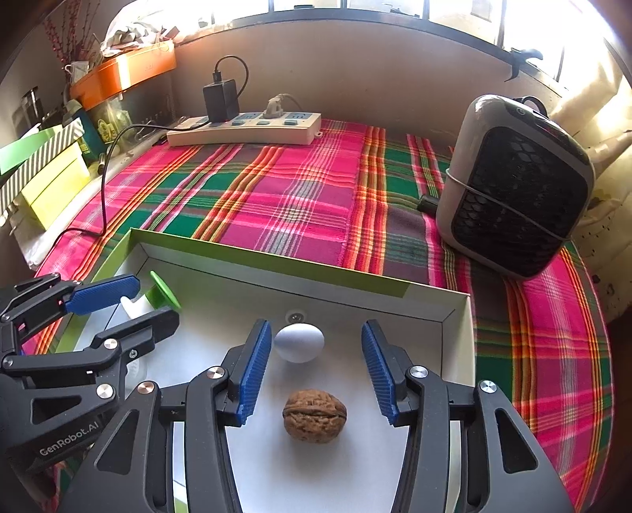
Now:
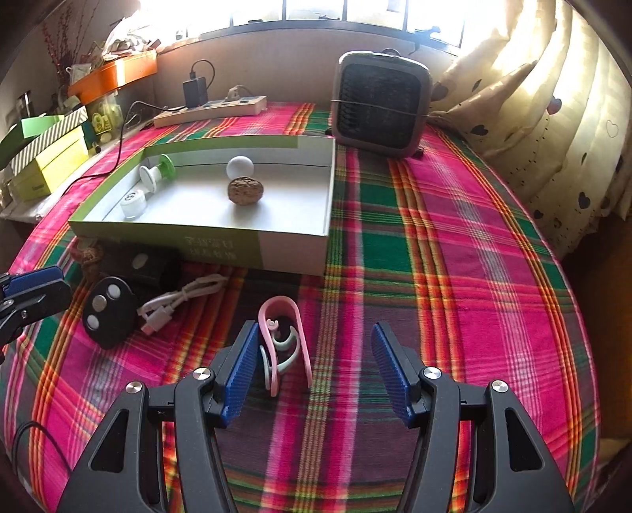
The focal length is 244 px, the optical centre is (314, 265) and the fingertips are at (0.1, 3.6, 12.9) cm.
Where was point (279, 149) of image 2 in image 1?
[369, 293]
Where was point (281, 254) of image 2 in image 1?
out of view
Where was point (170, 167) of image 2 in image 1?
[168, 297]
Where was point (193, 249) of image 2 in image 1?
out of view
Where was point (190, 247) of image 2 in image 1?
out of view
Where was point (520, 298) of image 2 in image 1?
out of view
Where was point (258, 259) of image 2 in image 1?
out of view
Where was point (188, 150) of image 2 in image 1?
[200, 254]
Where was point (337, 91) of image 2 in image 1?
[466, 167]
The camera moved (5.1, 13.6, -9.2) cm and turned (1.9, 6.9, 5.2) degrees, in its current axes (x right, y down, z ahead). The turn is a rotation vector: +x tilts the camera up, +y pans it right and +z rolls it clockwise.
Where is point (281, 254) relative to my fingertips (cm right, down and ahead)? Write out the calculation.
In image 1: out of view, so can't triangulate
Depth by eye ≈ 13.8 cm
Right of the camera = (x - centre x) * depth / focal length = (281 - 314) * 13.8 / 244 = -1.9 cm
Down from the camera = (y - centre y) * depth / focal length = (254 - 265) * 13.8 / 244 = -0.6 cm
From the fingertips = (right, down, depth) - fingertips = (-1.9, -0.6, 13.8) - (0.1, 3.6, 12.9) = (-2.0, -4.2, 0.9) cm
Would the fingertips close on that exact spot? no
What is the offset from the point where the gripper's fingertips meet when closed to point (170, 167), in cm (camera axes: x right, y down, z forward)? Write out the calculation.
In image 1: (168, 297)
Lens distortion: too large to triangulate
Depth by eye ≈ 20.5 cm
Right of the camera ≈ -14.8 cm
Down from the camera ≈ -10.1 cm
From the fingertips = (right, down, depth) - fingertips = (-14.8, -10.1, 20.5) - (0.1, 3.6, 12.9) = (-14.9, -13.7, 7.6) cm
Would the fingertips close on that exact spot? no
